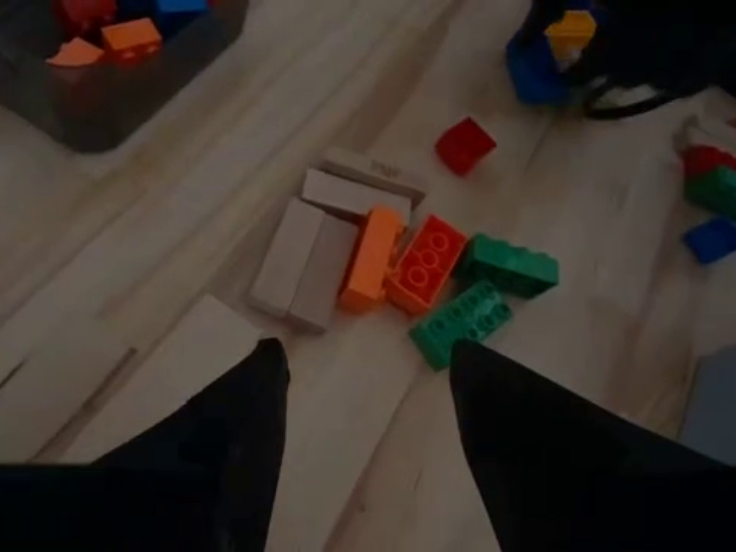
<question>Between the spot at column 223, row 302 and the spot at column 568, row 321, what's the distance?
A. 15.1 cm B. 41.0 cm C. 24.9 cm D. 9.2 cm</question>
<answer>C. 24.9 cm</answer>
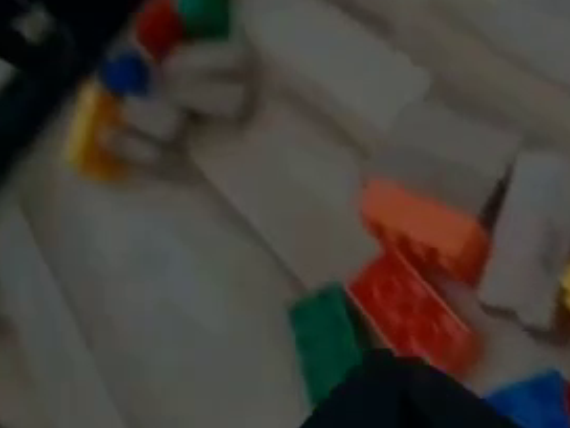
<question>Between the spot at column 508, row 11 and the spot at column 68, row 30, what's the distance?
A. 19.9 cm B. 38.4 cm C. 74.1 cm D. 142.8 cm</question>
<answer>B. 38.4 cm</answer>
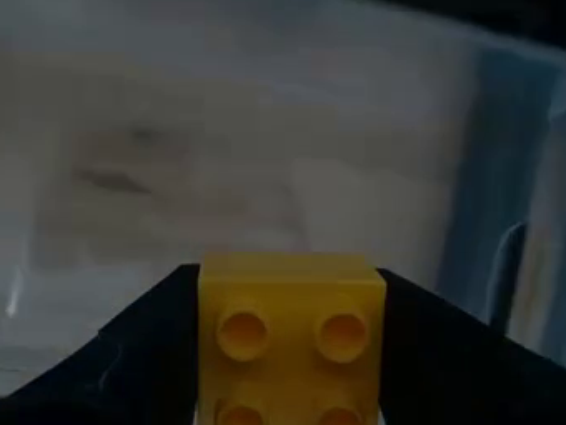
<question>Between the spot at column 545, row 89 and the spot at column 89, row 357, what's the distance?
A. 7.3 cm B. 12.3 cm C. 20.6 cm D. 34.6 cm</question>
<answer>C. 20.6 cm</answer>
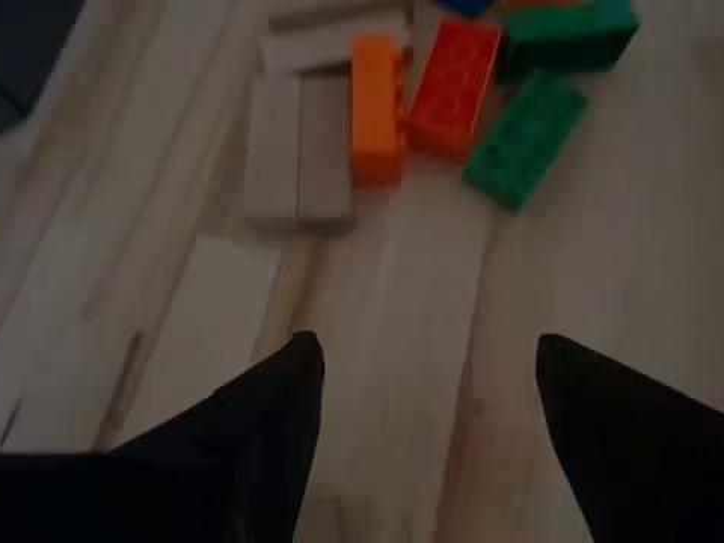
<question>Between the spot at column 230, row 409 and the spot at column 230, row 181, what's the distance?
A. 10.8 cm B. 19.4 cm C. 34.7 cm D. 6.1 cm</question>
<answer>B. 19.4 cm</answer>
